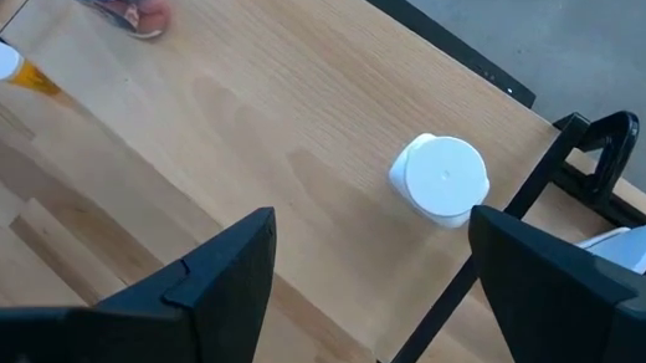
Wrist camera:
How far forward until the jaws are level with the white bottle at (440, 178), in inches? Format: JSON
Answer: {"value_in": 3.2}
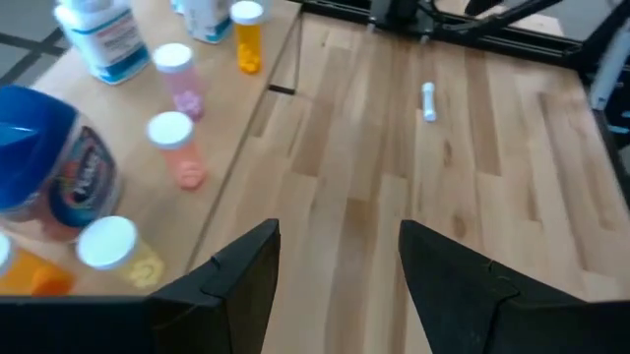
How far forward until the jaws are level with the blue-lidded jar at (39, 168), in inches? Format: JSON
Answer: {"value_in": 2.2}
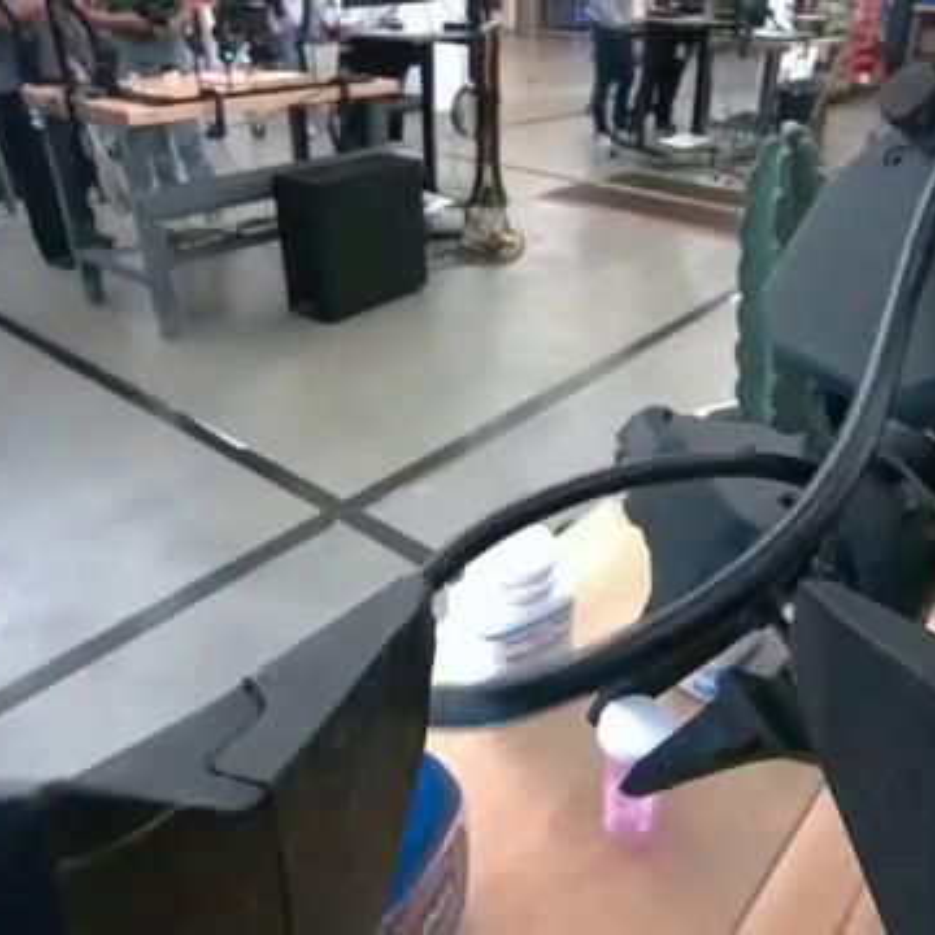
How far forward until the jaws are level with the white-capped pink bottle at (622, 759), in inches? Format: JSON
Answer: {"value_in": 6.1}
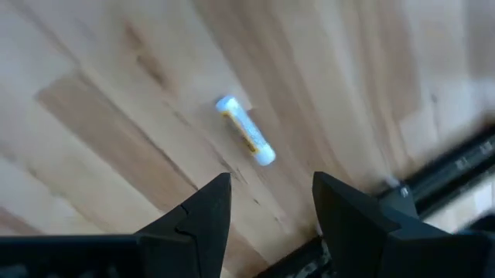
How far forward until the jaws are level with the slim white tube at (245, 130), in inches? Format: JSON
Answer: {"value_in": 4.5}
